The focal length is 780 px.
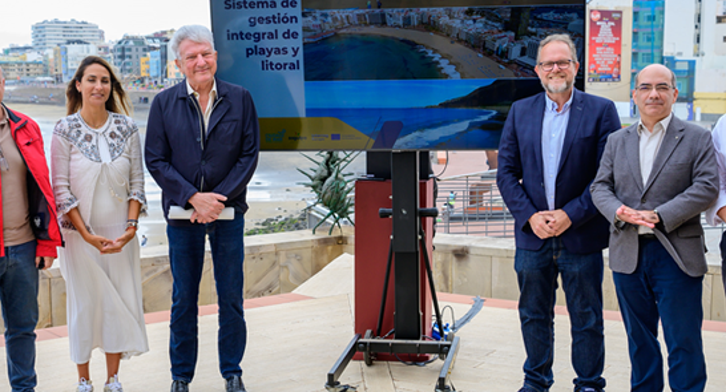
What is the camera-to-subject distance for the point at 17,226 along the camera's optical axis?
3.25 metres

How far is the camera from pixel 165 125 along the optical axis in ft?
11.8

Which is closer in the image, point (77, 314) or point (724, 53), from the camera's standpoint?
point (77, 314)

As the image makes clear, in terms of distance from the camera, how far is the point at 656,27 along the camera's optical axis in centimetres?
7022

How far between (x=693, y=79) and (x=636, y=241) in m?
65.7

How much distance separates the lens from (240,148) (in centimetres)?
366

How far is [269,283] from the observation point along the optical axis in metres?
6.86

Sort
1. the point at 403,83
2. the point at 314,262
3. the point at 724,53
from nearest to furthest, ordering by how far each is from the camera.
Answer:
1. the point at 403,83
2. the point at 314,262
3. the point at 724,53

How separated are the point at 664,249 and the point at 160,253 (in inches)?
170

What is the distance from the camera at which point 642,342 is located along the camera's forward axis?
3.24 m

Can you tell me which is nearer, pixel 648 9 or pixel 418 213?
pixel 418 213

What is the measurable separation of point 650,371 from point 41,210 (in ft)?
8.68

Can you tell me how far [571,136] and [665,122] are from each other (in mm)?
400

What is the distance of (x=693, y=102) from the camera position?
62442 millimetres

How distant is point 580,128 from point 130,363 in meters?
2.68

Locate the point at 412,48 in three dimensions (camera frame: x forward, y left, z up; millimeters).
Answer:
(3801, -240, 715)

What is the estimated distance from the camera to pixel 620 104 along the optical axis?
80791 millimetres

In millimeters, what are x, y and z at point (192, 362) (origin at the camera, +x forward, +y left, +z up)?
(3690, 815, -793)

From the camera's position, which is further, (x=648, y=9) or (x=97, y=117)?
(x=648, y=9)

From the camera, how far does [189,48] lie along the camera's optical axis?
3.58m

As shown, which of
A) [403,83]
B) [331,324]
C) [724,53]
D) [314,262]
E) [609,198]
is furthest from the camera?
[724,53]

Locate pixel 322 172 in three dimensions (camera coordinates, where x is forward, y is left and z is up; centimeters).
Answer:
(771, 40, 24)

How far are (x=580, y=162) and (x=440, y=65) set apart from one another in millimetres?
832
